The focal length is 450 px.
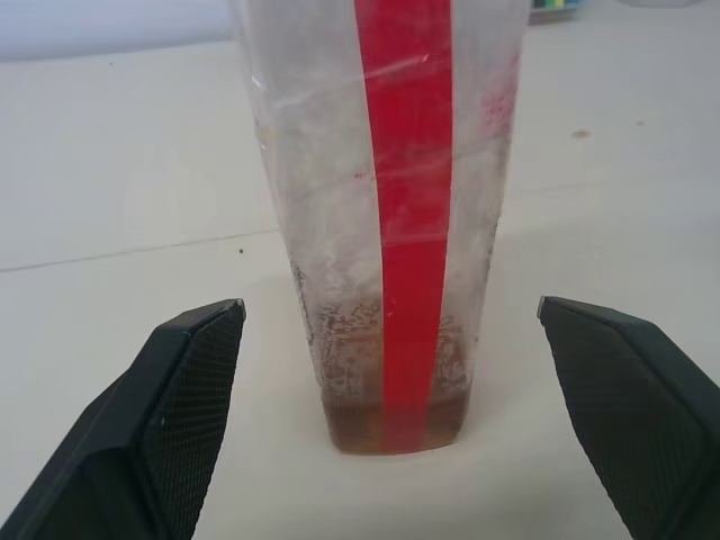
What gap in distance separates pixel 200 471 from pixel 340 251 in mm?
50

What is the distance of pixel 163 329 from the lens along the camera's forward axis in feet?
0.25

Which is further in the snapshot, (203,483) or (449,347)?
(449,347)

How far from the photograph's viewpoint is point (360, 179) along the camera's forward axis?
0.09 meters

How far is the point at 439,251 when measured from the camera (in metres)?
0.10

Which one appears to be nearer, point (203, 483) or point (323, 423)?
point (203, 483)

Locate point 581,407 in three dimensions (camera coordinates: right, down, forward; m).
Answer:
(0.042, 0.026, 0.085)

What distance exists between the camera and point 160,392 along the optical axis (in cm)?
6.4

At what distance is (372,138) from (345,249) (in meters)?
0.03

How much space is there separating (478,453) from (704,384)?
0.256 feet

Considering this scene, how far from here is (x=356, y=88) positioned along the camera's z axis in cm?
7.6

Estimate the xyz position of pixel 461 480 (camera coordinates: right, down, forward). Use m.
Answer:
(0.028, 0.060, 0.125)

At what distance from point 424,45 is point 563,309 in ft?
0.19

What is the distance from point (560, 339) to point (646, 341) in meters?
0.02

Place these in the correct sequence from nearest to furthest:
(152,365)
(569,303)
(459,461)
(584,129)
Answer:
(152,365), (569,303), (459,461), (584,129)

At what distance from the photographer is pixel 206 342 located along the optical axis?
7.9cm

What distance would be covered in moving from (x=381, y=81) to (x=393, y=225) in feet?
0.09

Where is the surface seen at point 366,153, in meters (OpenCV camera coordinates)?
(0.001, -0.022, 0.083)

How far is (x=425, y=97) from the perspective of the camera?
0.250 feet

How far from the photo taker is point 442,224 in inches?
3.60

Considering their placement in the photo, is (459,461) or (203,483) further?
(459,461)

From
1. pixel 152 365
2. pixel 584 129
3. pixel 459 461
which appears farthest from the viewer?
pixel 584 129

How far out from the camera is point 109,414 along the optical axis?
0.06 m
